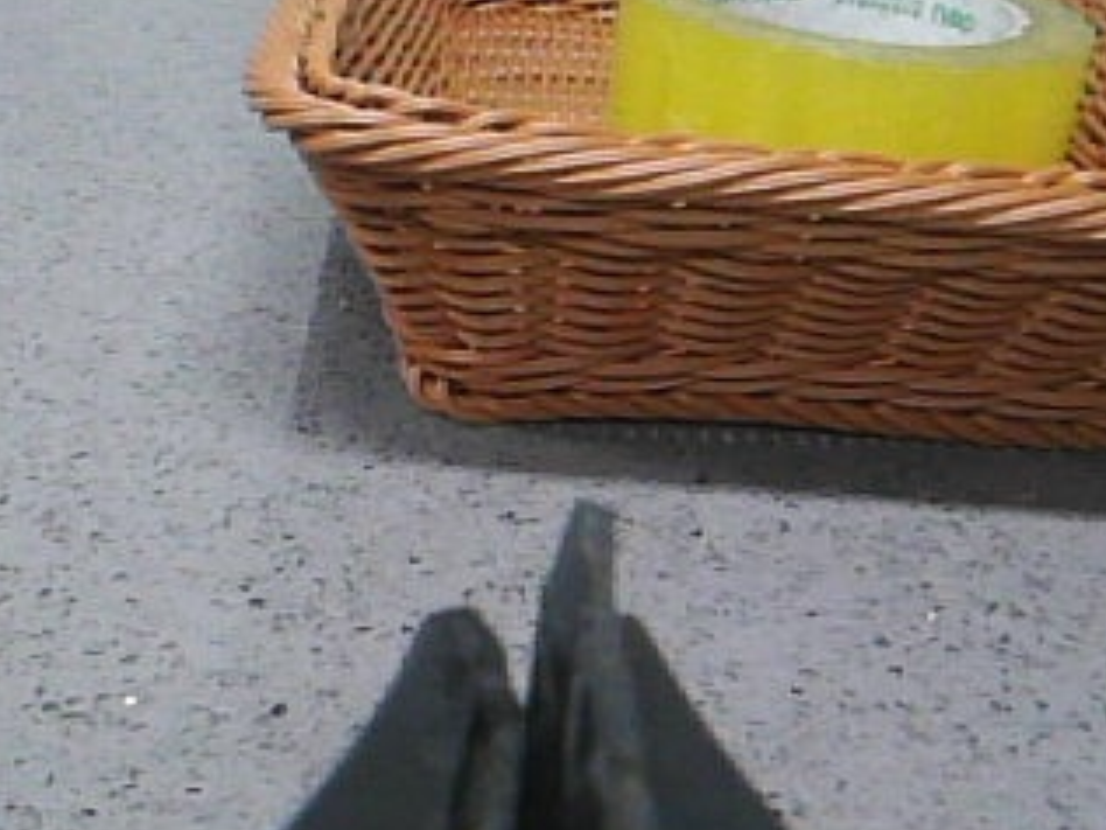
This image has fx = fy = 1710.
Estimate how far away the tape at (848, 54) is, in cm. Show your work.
Physical span: about 10.5 cm
Opposite edges: (617, 31), (1088, 73)
Apparent span = sqrt((1088 - 617)^2 + (73 - 31)^2) = 473 px
Depth = focal length * physical span / apparent span = 1710 * 10.5 / 473 = 38.0 cm
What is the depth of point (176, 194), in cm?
43.3
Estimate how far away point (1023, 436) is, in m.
0.339
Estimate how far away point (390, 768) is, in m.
0.096
